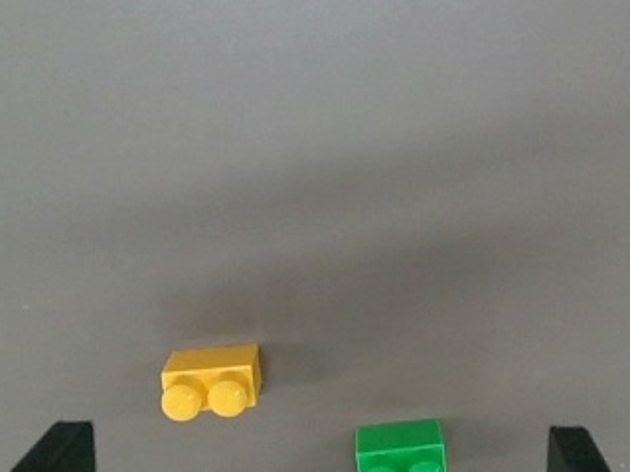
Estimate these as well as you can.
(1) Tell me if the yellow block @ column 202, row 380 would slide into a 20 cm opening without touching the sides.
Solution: yep
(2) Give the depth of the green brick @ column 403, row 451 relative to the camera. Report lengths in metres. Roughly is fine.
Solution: 0.54 m
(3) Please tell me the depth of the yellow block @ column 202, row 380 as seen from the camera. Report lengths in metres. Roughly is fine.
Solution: 0.52 m
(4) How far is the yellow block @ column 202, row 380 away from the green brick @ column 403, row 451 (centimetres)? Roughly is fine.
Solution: 15 cm
